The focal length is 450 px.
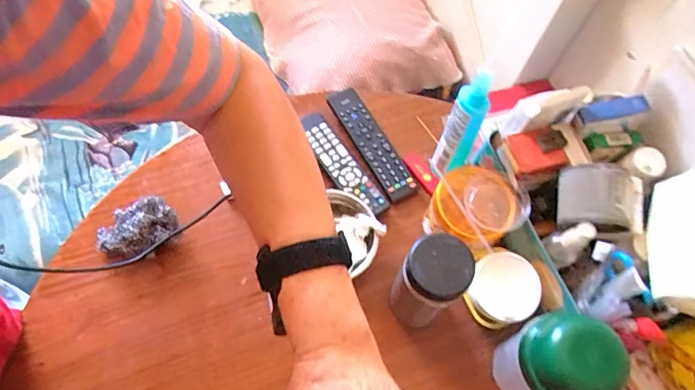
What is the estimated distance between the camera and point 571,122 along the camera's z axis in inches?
21.62

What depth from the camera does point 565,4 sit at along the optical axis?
61.1 centimetres

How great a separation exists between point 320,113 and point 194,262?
274 mm

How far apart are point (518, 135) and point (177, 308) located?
1.549ft

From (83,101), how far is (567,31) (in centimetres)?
66.1

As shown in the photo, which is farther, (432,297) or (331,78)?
(331,78)

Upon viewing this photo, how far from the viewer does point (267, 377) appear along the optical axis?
1.765ft

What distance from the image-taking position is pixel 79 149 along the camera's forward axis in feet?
3.124

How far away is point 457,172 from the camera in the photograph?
579mm

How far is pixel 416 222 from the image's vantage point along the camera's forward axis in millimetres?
608

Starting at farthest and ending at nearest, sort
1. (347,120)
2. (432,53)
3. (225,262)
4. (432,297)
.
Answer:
1. (432,53)
2. (347,120)
3. (225,262)
4. (432,297)

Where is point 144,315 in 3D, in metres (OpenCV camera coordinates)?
(-0.255, 0.152, 0.569)

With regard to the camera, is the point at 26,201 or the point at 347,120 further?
the point at 26,201

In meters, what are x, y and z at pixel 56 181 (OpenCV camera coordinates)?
(-0.597, -0.027, 0.930)

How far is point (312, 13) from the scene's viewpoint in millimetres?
938

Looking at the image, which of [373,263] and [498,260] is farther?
[373,263]

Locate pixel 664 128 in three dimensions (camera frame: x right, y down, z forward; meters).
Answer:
(0.370, -0.078, 0.529)

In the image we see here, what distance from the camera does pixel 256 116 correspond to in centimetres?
33.8

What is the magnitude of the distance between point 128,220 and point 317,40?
50.0 centimetres

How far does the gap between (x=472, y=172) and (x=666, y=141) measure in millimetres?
227

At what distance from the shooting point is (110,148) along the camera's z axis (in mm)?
958

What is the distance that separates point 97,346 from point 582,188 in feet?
1.955

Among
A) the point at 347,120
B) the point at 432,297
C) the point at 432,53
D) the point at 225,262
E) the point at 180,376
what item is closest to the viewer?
the point at 432,297
